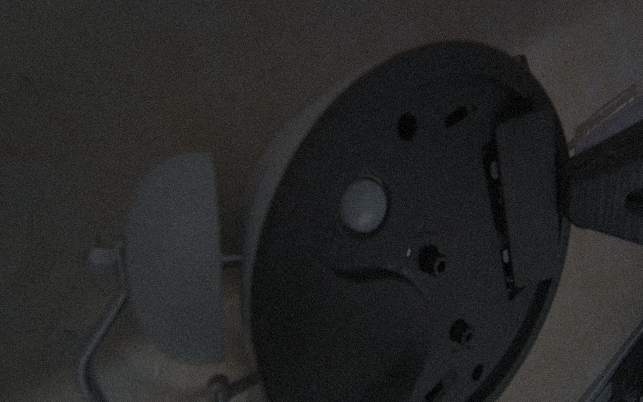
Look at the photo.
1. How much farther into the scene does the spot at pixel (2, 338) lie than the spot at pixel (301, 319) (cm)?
3.1
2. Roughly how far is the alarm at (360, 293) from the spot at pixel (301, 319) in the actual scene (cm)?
1.4
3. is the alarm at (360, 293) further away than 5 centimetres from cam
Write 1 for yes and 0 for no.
1
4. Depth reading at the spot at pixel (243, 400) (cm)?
13.1
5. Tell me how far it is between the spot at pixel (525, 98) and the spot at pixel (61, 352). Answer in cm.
14.1
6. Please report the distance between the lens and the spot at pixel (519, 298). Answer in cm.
10.6
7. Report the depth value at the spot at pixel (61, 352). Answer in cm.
10.6
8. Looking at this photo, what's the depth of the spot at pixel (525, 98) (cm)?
8.8
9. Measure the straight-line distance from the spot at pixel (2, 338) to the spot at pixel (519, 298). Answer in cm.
14.5
